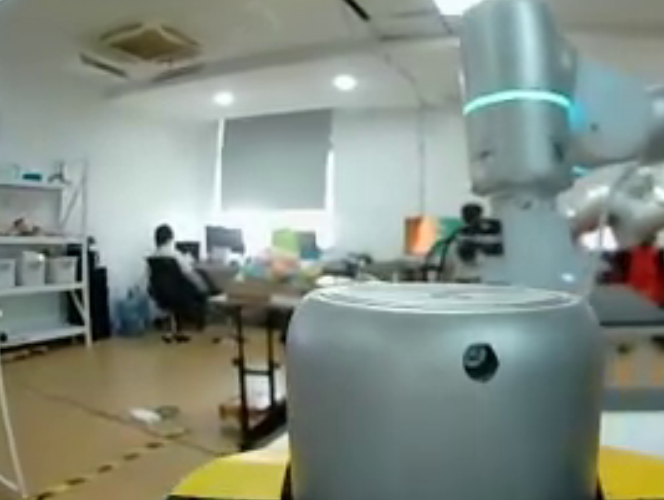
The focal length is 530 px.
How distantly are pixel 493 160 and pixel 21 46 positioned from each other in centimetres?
472.3

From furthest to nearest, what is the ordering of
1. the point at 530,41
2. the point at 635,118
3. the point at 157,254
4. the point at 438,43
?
the point at 157,254 → the point at 438,43 → the point at 635,118 → the point at 530,41

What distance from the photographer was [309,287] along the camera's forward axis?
2466mm

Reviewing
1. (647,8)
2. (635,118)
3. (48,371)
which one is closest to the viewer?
(635,118)

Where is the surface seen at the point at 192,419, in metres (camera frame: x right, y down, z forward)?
(-0.817, 0.941, 2.812)

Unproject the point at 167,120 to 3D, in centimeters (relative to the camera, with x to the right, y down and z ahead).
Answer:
(-193.4, -143.0, 574.7)

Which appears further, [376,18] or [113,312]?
[113,312]

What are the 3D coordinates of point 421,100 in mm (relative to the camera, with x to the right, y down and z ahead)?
(834, -1439, 4888)

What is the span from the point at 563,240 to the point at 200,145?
608.5cm

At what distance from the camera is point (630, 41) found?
3332 millimetres

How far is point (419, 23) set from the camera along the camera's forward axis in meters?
3.692

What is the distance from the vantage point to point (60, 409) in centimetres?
277.5

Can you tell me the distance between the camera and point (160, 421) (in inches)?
108.22

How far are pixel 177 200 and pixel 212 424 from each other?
359.2 centimetres

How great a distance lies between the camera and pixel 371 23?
374.9cm

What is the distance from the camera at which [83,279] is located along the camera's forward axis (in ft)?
15.089

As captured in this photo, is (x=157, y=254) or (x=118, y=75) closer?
(x=118, y=75)

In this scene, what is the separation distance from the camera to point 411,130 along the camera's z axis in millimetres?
4859

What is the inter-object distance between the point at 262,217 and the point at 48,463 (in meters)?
3.673

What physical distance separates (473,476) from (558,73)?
0.436m

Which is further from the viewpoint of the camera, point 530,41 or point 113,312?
point 113,312

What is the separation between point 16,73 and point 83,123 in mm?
944

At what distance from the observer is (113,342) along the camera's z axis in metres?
4.662
